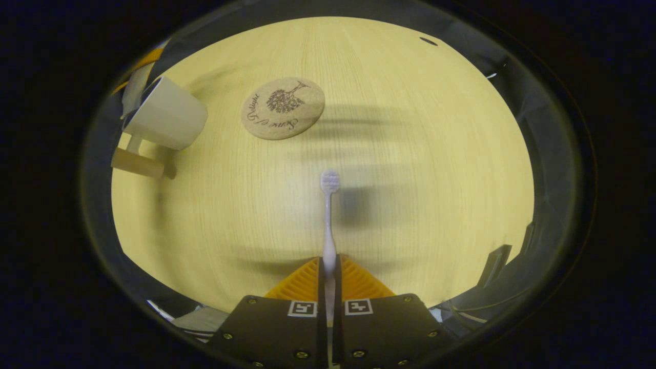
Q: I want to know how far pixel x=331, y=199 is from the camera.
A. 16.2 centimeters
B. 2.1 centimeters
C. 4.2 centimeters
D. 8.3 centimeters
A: A
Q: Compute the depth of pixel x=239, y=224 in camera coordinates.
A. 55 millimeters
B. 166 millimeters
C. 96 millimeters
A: B
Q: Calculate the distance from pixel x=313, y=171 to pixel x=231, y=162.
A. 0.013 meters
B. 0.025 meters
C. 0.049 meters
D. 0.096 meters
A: D
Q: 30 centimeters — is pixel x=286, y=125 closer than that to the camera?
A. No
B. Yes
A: B
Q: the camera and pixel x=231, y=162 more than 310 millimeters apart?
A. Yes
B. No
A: B
